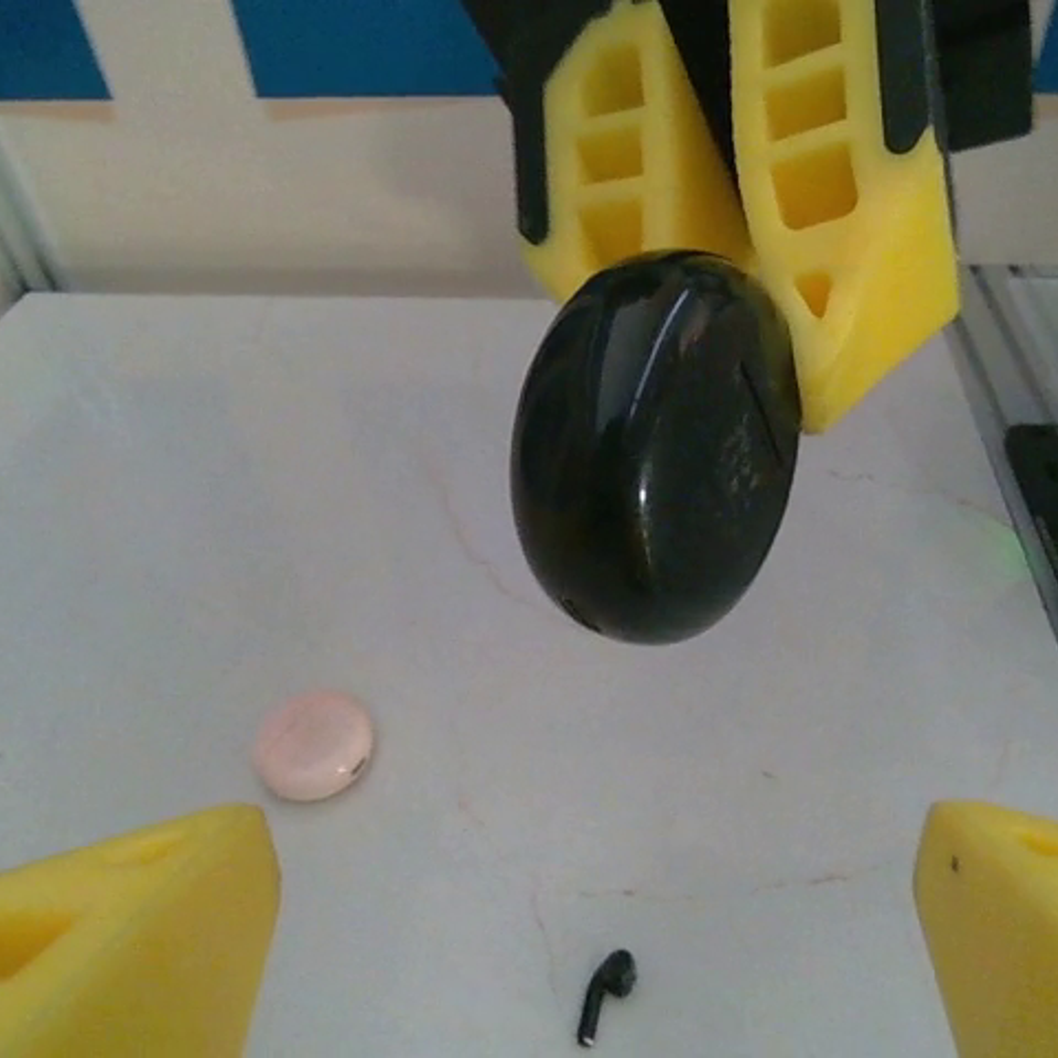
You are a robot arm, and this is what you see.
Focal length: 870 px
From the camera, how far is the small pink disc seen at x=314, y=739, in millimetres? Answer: Roughly 359 mm.
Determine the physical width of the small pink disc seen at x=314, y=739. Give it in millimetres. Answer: About 48 mm.
